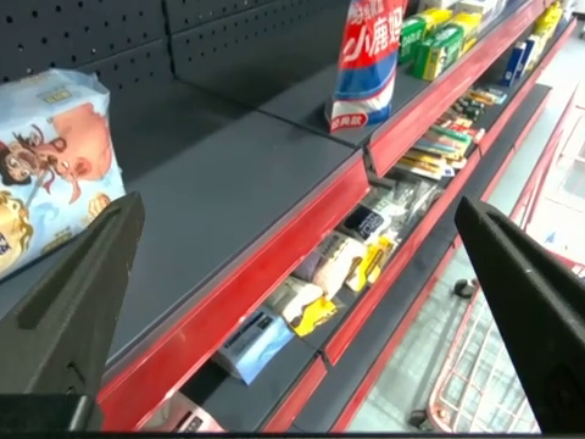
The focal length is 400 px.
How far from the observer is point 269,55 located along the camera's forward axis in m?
0.631

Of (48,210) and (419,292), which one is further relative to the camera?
(419,292)

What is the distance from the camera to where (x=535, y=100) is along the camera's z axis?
211.6 cm

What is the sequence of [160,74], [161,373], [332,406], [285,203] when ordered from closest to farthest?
[161,373]
[285,203]
[160,74]
[332,406]

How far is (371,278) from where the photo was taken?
0.816 metres

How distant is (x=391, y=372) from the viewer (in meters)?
1.209

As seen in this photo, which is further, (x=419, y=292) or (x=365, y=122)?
(x=419, y=292)

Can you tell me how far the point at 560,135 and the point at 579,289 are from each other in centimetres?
90.6

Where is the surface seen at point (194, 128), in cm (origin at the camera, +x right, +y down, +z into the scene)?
(-11.2, -10.2, 44.8)

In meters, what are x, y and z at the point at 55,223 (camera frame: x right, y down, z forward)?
(-0.176, 0.003, 0.286)

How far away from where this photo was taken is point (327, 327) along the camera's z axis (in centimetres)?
74.3

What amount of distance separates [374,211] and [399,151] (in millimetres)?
355

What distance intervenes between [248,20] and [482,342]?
1.168 m

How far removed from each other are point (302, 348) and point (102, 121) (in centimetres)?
54.3

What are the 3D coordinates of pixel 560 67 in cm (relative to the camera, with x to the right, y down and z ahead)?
(181.4, -103.3, 282.8)

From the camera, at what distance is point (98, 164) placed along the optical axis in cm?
29.0

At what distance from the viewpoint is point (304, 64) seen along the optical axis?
60.3cm

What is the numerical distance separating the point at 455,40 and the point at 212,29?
13.65 inches

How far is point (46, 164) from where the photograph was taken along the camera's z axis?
26.2 centimetres

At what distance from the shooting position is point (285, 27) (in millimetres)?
732

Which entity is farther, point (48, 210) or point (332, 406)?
point (332, 406)

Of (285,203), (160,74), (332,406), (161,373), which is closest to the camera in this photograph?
(161,373)

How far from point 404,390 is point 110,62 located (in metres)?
1.123
